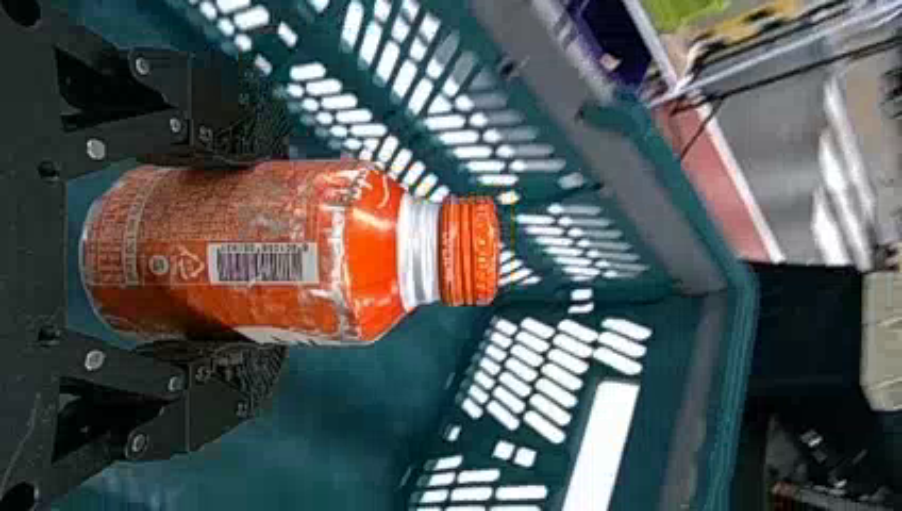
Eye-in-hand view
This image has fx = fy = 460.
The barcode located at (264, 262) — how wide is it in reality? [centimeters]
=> 1.3 centimeters
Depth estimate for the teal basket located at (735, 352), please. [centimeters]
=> 28.0 centimeters
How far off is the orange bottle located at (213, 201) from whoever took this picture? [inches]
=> 6.0 inches
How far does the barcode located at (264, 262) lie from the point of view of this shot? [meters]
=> 0.143 meters
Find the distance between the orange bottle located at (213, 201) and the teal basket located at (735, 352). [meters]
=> 0.293 meters
